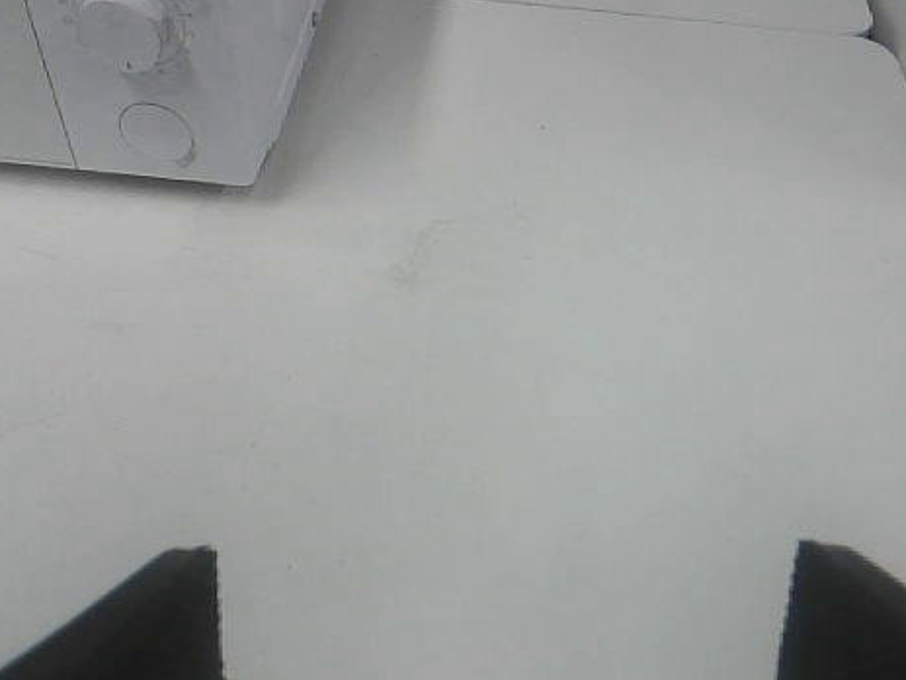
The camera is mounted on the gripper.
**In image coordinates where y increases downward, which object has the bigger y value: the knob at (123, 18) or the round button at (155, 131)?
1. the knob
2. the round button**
2

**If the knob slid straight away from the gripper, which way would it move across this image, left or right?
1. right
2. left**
2

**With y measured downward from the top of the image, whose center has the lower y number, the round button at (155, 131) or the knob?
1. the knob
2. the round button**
1

